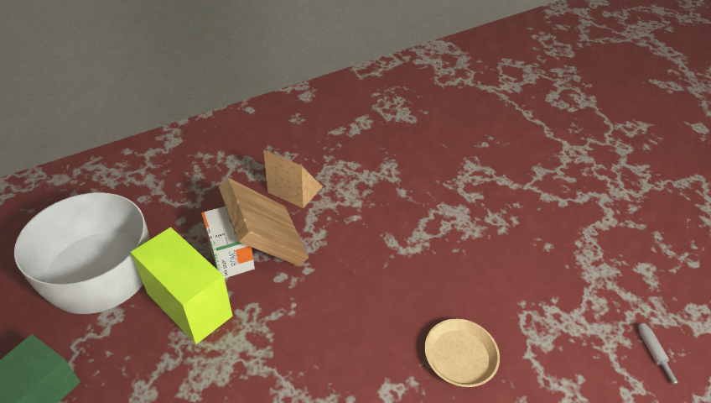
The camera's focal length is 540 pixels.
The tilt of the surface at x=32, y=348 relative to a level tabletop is 0 degrees.
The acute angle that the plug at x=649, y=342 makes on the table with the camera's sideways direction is 82 degrees.
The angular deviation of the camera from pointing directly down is 44 degrees.
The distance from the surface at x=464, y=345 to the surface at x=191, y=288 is 0.217 metres.
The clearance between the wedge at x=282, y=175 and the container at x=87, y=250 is 0.121 metres.
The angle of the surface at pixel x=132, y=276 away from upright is 5 degrees.
